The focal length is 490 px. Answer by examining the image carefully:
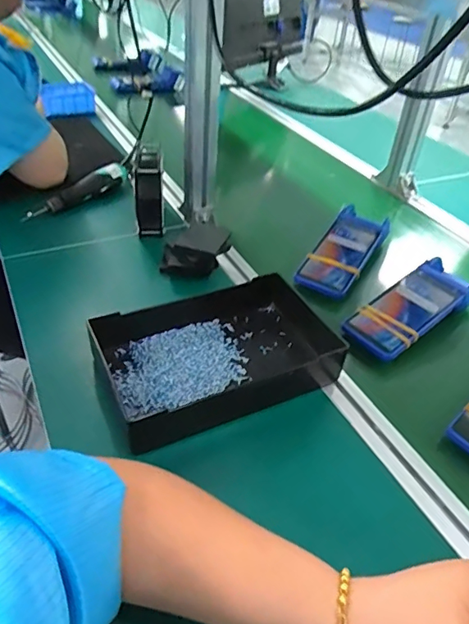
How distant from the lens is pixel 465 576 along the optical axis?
29.1 cm

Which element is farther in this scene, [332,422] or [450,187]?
[450,187]

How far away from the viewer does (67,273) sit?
2.563ft

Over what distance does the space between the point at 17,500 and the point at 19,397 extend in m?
1.292

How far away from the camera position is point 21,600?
243 mm

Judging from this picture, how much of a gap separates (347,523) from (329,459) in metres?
0.067

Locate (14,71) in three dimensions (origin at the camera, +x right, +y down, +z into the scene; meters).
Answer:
(-0.383, -0.419, 0.860)

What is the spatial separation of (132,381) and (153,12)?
2.429 metres

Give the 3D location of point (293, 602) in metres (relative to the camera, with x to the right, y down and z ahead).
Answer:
(0.035, 0.174, 0.296)

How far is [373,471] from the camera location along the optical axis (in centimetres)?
54.9

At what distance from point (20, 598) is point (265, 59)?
157.7cm

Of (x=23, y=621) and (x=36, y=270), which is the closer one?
(x=23, y=621)

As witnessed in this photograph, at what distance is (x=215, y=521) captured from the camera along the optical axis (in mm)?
335

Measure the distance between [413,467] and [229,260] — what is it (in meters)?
0.385

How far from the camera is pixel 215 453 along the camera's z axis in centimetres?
50.8

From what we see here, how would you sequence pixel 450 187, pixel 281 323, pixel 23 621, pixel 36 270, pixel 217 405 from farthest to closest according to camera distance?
pixel 450 187
pixel 36 270
pixel 281 323
pixel 217 405
pixel 23 621

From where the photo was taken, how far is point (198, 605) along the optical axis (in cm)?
31.2

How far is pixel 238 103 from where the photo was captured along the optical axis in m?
1.524

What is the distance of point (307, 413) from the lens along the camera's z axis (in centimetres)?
55.8

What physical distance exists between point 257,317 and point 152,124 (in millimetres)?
1308

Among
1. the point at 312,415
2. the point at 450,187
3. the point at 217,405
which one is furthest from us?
the point at 450,187

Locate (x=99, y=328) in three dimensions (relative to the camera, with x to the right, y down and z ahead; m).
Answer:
(-0.154, 0.019, 0.565)

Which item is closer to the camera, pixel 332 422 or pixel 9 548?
pixel 9 548
